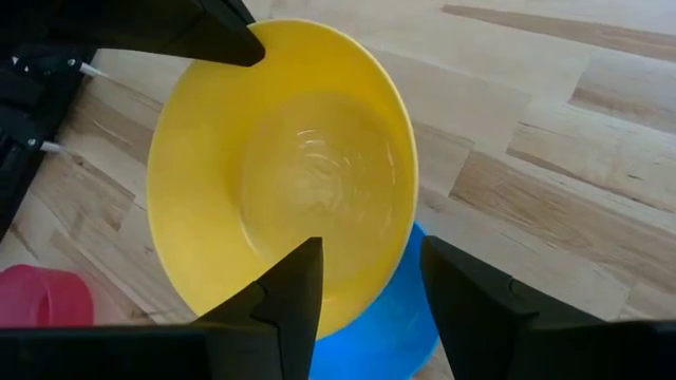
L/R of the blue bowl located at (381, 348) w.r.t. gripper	right
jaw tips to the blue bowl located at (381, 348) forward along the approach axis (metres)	0.091
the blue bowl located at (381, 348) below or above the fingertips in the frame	below
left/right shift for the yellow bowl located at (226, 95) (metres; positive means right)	-0.063
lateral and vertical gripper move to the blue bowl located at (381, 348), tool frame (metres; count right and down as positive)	0.016, 0.132
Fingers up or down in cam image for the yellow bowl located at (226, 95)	up
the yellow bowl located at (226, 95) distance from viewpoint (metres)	0.152
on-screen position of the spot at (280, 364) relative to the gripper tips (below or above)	below
